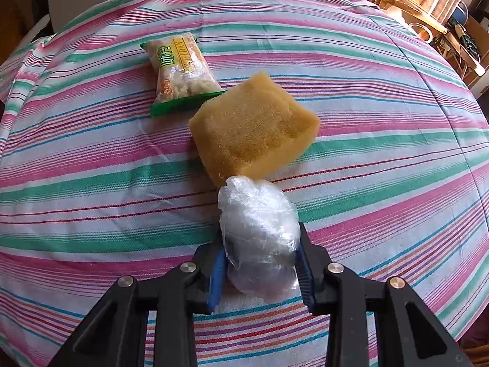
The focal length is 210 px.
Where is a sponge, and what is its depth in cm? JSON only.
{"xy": [251, 130], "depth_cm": 11.6}
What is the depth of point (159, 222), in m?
0.120
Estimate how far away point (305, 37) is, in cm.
22.6
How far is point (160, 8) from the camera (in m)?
0.220
